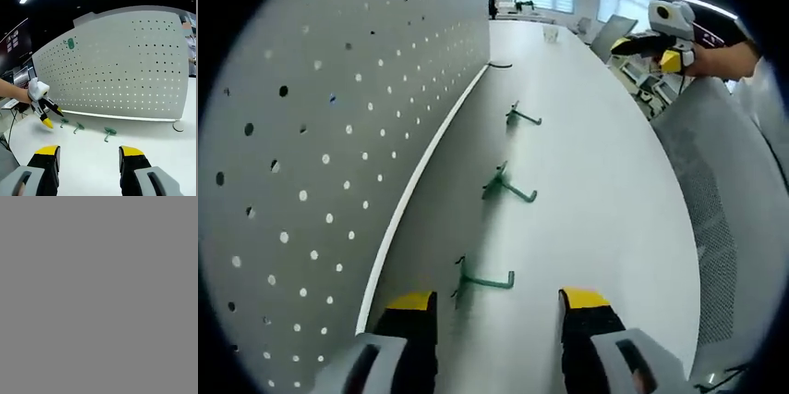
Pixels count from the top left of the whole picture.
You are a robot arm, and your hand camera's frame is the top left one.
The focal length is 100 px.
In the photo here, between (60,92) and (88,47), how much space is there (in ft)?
0.864

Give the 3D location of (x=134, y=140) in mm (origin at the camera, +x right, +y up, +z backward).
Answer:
(110, -124, -252)

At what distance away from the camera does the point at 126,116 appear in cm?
35.3

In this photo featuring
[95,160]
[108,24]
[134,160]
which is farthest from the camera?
[108,24]

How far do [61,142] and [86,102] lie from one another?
7.61 inches

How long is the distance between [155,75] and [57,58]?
15.01 inches

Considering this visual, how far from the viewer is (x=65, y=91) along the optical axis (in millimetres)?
435

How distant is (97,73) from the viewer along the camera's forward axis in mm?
330

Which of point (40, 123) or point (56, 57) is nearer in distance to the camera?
point (56, 57)

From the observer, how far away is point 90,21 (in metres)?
0.249

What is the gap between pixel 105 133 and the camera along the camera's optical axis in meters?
0.307

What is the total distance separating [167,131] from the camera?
9.55 inches

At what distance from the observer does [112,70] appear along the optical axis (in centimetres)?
30.3

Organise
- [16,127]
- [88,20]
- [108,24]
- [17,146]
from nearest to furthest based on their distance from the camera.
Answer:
[108,24], [17,146], [16,127], [88,20]

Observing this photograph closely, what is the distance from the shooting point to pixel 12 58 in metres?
0.521

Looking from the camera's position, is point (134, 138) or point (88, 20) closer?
point (134, 138)

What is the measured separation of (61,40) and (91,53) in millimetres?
154

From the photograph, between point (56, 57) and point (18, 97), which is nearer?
point (18, 97)

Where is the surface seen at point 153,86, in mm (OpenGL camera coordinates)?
(175, 36, -267)

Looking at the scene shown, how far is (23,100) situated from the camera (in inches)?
11.89

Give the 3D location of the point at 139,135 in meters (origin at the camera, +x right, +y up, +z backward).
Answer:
(0.134, -0.115, -0.263)

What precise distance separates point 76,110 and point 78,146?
0.708ft

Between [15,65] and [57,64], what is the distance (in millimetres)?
582
